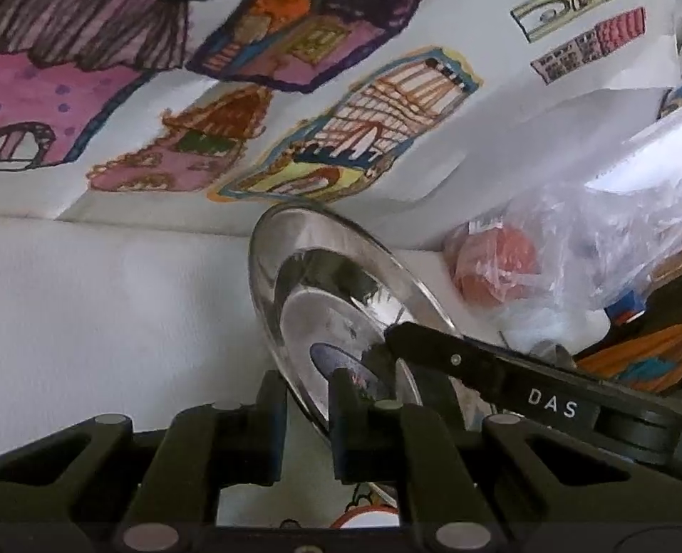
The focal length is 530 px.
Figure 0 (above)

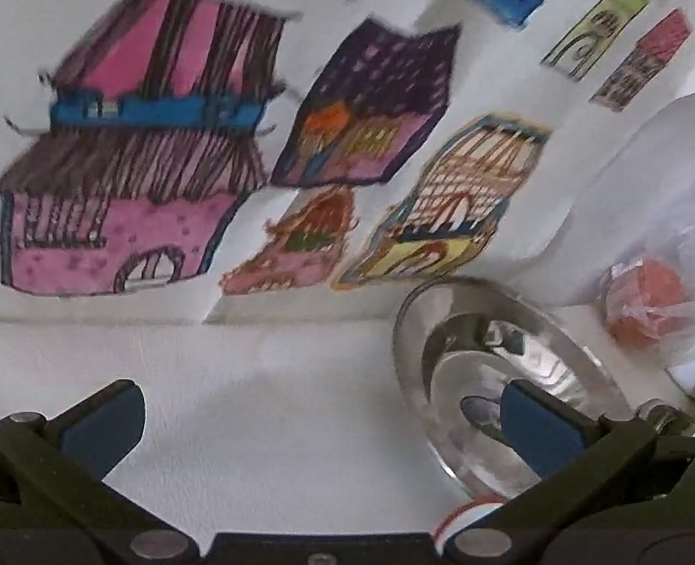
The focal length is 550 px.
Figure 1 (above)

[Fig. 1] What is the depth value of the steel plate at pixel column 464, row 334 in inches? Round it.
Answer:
11 inches
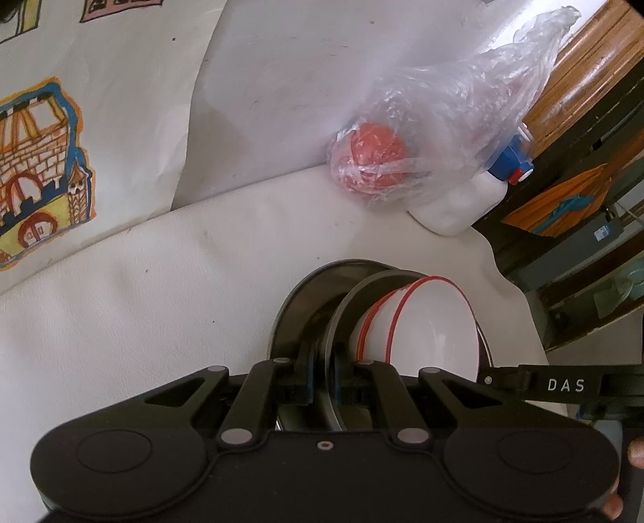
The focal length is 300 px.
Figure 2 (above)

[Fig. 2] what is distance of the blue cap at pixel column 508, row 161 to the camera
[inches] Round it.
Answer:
9 inches
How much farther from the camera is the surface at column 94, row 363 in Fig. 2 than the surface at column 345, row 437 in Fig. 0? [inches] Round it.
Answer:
1 inch
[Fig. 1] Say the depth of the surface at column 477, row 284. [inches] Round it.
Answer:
11 inches
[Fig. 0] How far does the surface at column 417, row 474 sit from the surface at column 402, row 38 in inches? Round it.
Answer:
5 inches
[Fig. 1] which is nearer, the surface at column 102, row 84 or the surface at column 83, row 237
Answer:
the surface at column 102, row 84
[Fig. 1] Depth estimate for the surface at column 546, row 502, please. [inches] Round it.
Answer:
3 inches
